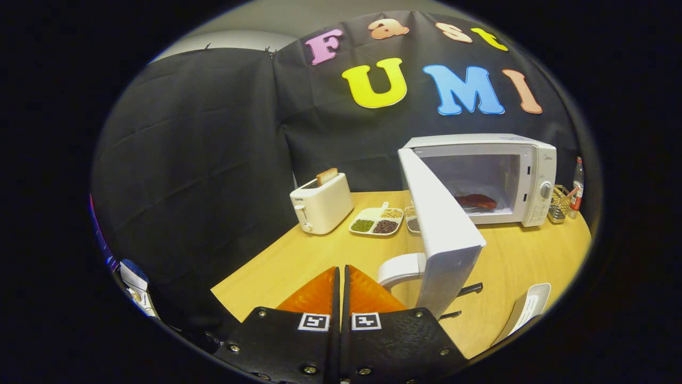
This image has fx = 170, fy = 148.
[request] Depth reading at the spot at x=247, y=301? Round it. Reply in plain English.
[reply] Maybe 30 centimetres.
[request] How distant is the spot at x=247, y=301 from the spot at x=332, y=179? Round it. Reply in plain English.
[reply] It's about 49 centimetres.
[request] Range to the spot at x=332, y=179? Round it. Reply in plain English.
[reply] Around 57 centimetres.
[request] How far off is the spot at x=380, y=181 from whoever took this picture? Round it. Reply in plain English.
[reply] The camera is 84 centimetres from the spot at x=380, y=181.
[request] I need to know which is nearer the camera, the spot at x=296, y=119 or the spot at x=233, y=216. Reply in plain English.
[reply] The spot at x=233, y=216, by the look of it.
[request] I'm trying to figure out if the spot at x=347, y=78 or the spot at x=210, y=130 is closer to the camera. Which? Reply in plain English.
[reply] The spot at x=210, y=130, it seems.
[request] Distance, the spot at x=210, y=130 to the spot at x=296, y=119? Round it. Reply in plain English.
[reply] I'd say 48 centimetres.
